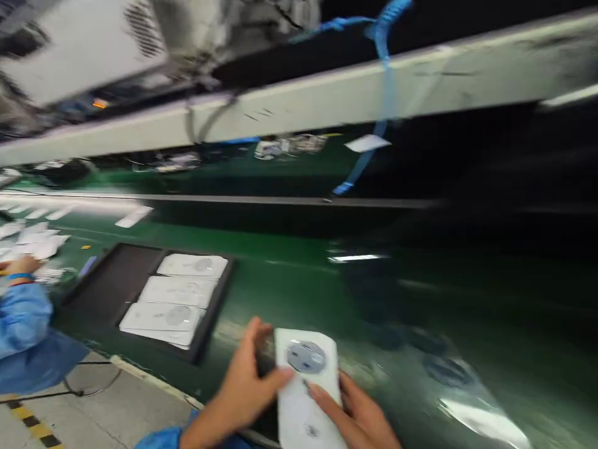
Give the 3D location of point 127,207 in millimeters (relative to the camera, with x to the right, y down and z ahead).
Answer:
(-746, -110, 703)

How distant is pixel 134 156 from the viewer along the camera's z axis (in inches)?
35.67

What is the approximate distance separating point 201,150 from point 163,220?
25.11 inches

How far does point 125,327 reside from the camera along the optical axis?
31.6 cm

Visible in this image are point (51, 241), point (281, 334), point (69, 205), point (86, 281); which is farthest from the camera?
point (69, 205)

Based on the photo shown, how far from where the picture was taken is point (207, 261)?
18.82 inches

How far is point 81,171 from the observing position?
94.8 cm

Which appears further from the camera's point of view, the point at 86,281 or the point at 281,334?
the point at 86,281

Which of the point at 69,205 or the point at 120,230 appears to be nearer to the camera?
the point at 120,230

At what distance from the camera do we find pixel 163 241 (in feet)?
1.76

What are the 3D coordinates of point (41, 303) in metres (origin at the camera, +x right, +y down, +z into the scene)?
(-0.630, 0.283, 0.283)

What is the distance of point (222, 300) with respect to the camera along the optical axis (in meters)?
0.42

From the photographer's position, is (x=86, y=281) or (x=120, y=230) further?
(x=120, y=230)

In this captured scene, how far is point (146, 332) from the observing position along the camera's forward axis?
323 millimetres

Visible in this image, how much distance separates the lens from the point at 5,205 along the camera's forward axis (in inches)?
25.85

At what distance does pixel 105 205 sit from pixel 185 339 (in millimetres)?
910

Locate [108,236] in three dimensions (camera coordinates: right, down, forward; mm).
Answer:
(-676, 57, 538)

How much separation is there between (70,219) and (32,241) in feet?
0.69

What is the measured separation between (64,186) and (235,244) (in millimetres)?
1679

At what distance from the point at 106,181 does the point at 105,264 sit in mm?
1051

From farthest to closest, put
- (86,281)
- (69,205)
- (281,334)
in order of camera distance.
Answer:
(69,205), (86,281), (281,334)

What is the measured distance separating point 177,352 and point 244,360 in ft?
0.51

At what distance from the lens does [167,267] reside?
45.6 cm
